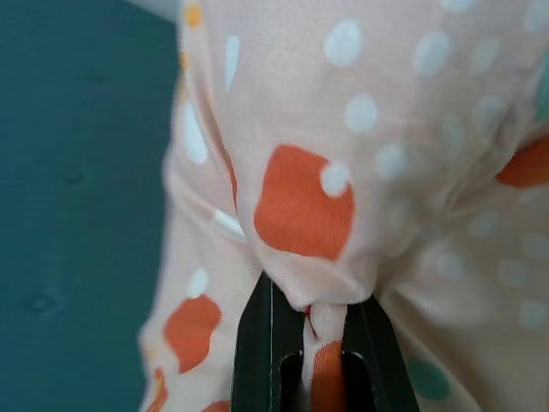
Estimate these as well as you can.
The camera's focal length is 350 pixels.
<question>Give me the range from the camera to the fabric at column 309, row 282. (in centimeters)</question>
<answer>7.0 centimeters.</answer>
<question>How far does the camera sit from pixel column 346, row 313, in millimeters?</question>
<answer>71 millimeters.</answer>
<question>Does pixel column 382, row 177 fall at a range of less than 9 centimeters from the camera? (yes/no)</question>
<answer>Yes.</answer>
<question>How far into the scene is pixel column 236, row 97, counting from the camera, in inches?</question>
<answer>3.0 inches.</answer>
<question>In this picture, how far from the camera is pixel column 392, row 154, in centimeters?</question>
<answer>6.4 centimeters.</answer>
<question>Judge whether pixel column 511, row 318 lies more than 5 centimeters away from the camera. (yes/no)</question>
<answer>Yes.</answer>
